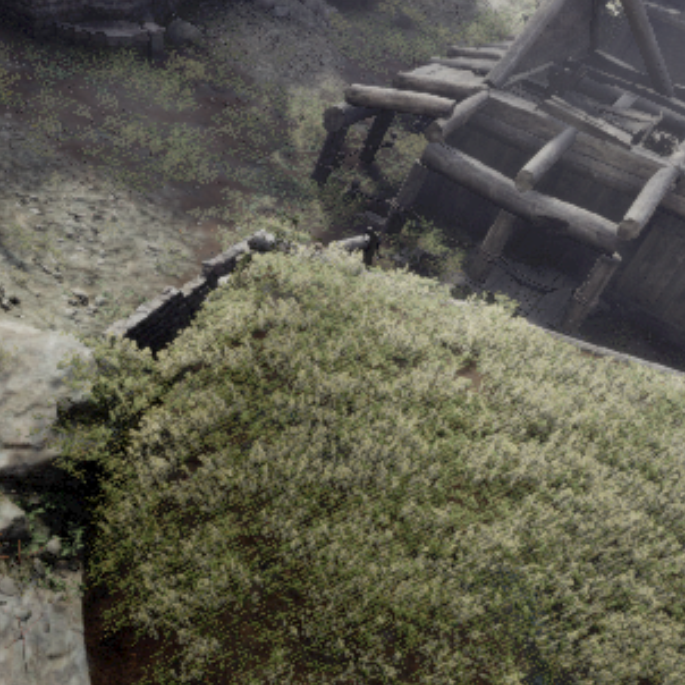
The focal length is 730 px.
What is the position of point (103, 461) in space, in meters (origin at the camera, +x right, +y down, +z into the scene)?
(-2.49, 1.27, 7.36)

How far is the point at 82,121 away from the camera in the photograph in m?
16.5

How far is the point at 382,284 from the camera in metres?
9.89

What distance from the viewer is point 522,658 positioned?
5976 mm

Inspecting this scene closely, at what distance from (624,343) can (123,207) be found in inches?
442

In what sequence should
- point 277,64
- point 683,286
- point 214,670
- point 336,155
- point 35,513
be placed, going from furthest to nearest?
1. point 277,64
2. point 336,155
3. point 683,286
4. point 35,513
5. point 214,670

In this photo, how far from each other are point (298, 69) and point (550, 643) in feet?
63.7

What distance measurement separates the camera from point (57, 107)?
16476 millimetres

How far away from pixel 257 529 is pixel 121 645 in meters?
1.52

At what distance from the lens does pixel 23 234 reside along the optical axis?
13026mm

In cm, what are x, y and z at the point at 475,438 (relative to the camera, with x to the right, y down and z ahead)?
(138, 105, 755)

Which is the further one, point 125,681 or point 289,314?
point 289,314

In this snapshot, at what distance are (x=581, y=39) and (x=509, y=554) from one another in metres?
20.2

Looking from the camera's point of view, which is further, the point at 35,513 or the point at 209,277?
the point at 209,277

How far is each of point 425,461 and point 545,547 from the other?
139 cm

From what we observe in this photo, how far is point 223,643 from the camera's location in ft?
18.9

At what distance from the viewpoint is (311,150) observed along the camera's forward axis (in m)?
19.2

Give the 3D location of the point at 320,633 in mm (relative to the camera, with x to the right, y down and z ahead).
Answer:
(-183, 2453, 5830)

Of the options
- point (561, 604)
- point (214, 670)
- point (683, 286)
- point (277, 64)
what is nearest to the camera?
point (214, 670)

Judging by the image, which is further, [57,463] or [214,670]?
[57,463]

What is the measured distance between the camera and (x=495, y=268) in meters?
17.3

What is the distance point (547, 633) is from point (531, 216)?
10.7 metres

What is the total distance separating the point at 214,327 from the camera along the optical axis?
865 cm
